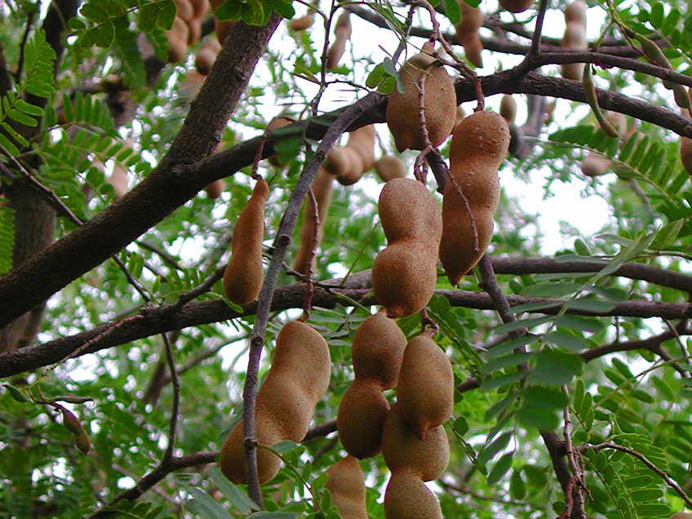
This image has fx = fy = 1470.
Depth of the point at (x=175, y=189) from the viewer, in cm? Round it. Roughly 85 centimetres.
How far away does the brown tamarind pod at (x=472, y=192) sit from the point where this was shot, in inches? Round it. About 27 inches.
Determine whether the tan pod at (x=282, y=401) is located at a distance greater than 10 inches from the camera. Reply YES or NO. YES.
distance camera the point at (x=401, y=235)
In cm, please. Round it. Depth: 64 centimetres.
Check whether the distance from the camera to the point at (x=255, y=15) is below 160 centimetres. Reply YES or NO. YES.
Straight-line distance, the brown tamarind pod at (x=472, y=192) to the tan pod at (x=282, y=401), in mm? It's about 129 millimetres.
